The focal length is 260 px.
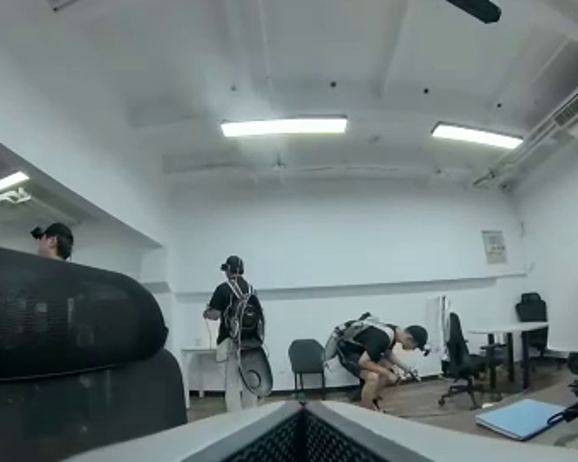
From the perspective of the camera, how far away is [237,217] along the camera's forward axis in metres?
4.036

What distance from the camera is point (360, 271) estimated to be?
145.63 inches

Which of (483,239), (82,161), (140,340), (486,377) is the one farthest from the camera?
(483,239)

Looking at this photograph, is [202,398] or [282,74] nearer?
[282,74]

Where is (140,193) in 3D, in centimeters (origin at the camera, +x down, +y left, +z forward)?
(-53.4, 193.6, 319.1)

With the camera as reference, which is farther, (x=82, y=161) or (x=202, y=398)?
(x=202, y=398)

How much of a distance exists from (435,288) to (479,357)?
5.085 feet

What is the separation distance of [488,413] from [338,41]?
3053 mm

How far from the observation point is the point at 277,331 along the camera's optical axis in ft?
11.696

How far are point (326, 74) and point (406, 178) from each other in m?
2.243

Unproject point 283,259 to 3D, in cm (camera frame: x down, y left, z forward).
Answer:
(42.9, 8.0, 381.4)

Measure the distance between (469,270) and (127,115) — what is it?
5.378 meters

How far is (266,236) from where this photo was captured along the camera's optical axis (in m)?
3.929

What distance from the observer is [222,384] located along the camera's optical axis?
3352 millimetres

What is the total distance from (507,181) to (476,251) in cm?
169.4

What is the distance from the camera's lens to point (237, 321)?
7.084 ft

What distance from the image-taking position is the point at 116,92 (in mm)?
2603

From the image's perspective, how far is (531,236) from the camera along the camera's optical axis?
11.434ft

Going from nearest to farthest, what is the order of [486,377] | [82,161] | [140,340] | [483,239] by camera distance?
1. [140,340]
2. [82,161]
3. [486,377]
4. [483,239]

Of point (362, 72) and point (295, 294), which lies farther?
point (295, 294)

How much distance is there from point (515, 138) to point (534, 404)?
334.1 centimetres

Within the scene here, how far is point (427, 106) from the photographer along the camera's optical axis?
2.845 meters

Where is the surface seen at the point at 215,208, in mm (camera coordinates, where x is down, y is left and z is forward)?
(-369, 1168, 4096)
